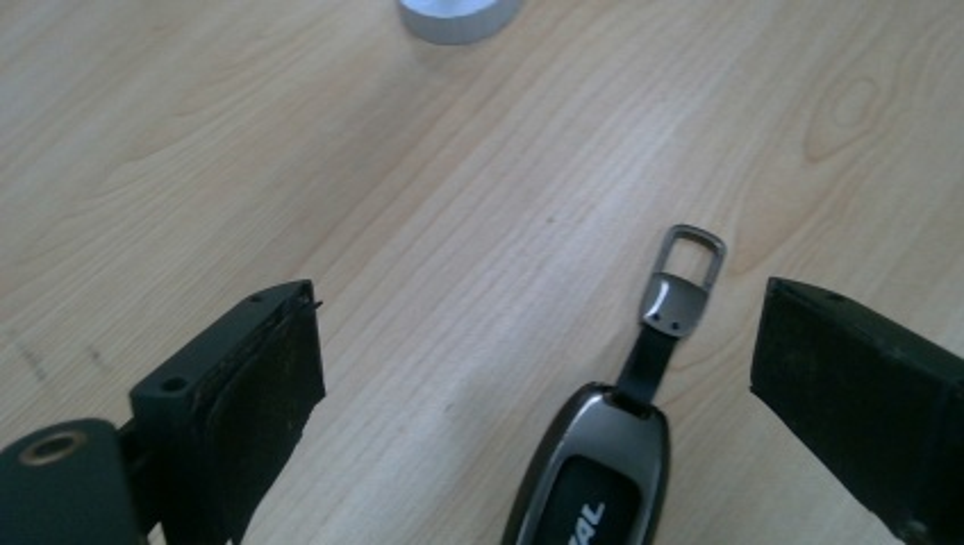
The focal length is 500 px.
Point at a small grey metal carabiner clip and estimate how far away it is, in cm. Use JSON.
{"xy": [674, 298], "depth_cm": 16.9}
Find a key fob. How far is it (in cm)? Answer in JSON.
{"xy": [594, 482], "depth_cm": 14.6}
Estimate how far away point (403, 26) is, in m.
0.227
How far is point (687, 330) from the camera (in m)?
0.165
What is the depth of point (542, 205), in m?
0.194
